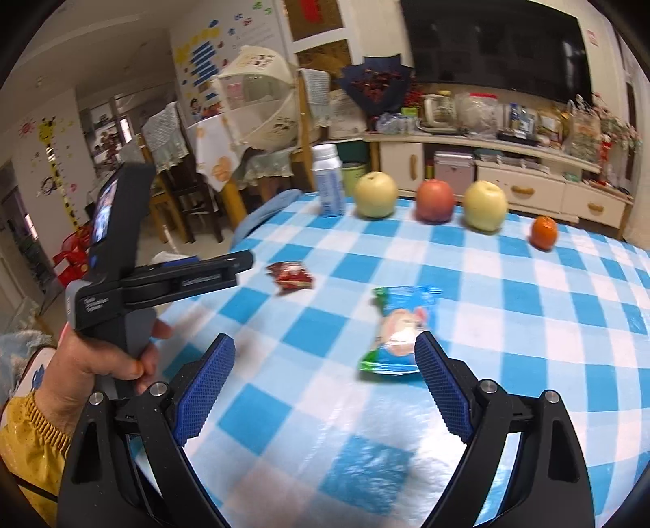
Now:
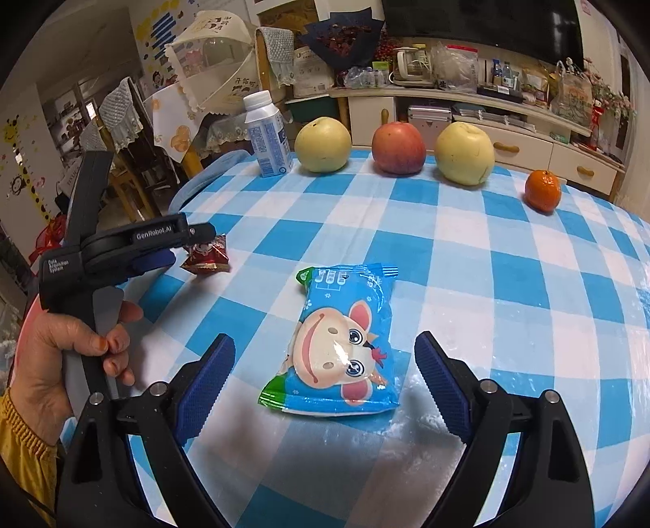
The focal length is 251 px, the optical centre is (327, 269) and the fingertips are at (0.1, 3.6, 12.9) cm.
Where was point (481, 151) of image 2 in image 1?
[497, 205]
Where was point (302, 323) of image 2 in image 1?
[387, 317]
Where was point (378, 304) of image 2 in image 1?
[429, 309]
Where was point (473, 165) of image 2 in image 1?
[490, 215]
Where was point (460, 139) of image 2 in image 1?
[481, 195]
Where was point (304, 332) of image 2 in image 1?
[389, 322]
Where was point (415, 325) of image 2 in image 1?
[450, 326]
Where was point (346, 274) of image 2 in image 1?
[410, 290]
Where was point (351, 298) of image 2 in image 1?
[415, 305]
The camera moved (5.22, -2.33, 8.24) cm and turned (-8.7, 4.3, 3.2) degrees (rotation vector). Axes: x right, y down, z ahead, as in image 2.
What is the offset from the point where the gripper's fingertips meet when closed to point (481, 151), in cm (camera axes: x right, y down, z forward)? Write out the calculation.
Match in image 1: (497, 205)
Lens distortion: too large to triangulate
Depth by eye ≈ 22.2 cm
Right of the camera ≈ 17.5 cm
Down from the camera ≈ -13.3 cm
From the fingertips = (right, down, depth) − fingertips = (17.5, -13.3, 22.2) − (0.1, 3.6, 12.9) = (17.4, -16.9, 9.3) cm
Would closing now pinch that exact spot? no
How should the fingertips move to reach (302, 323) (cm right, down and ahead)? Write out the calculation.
Match in image 1: (387, 317)
Lens distortion: small
Without the rotation = (387, 317) rotated by (8.7, -4.3, -3.2) degrees = (368, 275)
Disparity in x = 368 − 302 = 66 px
Pixels from centre = 368 − 327 = 41 px
Depth = (focal length × move right − pixels from centre × move ahead) ÷ disparity = (251 × 5.22 − 41 × 8.24) ÷ 66 = (1310.22 − 337.84) ÷ 66 = 972.38 ÷ 66 = 14.7 cm
Right of the camera = (x − centre x) × depth ÷ focal length = (302 − 327) × 14.7 ÷ 251 = -1.5 cm
Down from the camera = (y − centre y) × depth ÷ focal length = (323 − 269) × 14.7 ÷ 251 = 3.2 cm
From the fingertips = (right, down, depth) − fingertips = (-1.5, 3.2, 14.7) − (0.1, 3.6, 12.9) = (-1.6, -0.4, 1.8) cm
Would closing now pinch that exact spot? no
